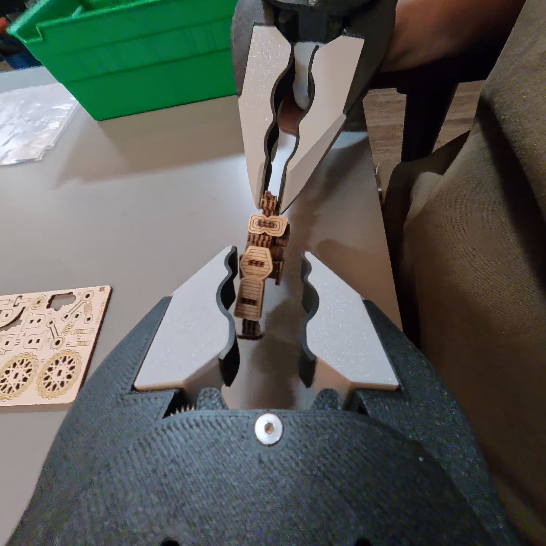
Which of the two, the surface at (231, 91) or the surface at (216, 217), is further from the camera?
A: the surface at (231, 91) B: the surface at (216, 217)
A: the surface at (231, 91)
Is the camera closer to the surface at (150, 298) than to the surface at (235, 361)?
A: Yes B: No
B: No
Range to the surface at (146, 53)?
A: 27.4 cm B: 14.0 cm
A: 27.4 cm
